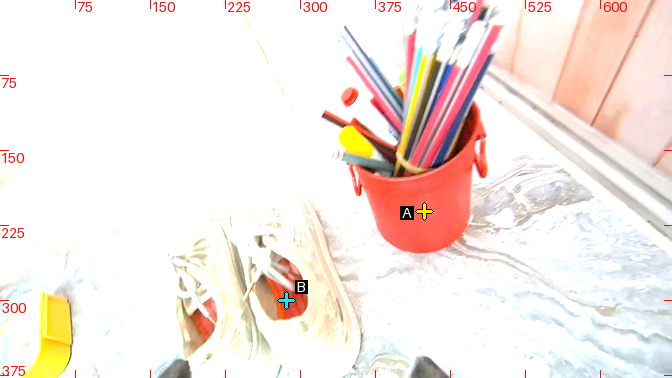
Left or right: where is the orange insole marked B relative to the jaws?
Left

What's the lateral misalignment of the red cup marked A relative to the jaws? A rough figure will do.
Right 4 inches

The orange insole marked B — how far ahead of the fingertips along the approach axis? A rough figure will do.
5 inches

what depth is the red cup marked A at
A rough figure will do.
9 inches

